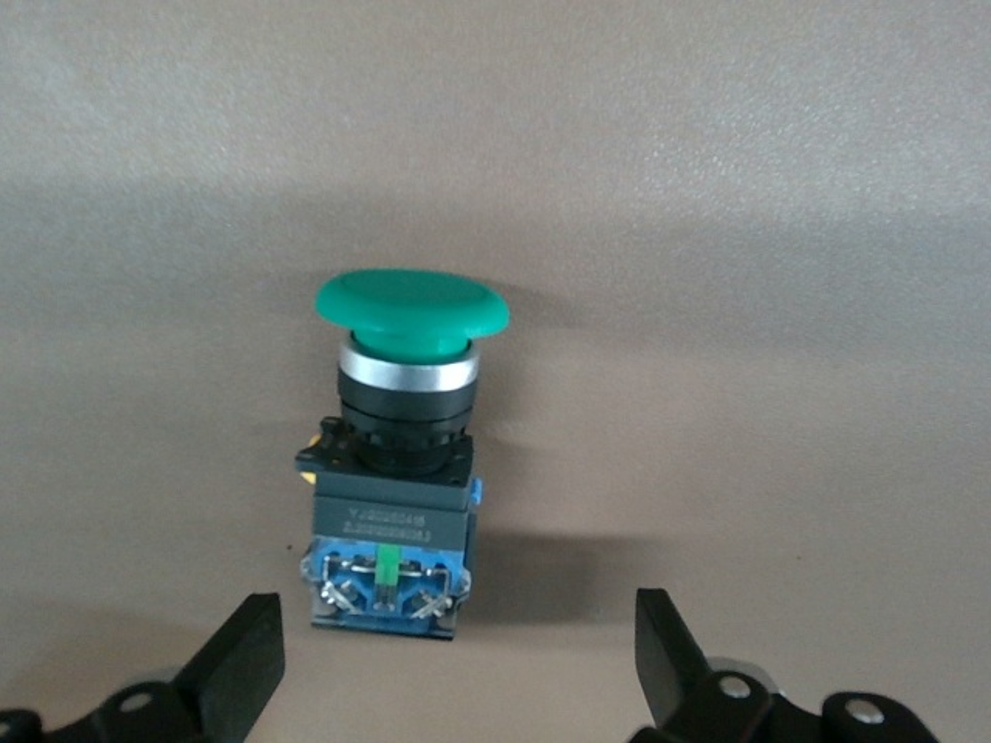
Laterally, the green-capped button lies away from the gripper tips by 7 millimetres left.
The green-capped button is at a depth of 115 millimetres.
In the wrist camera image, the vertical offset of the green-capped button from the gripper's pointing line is 78 millimetres up.
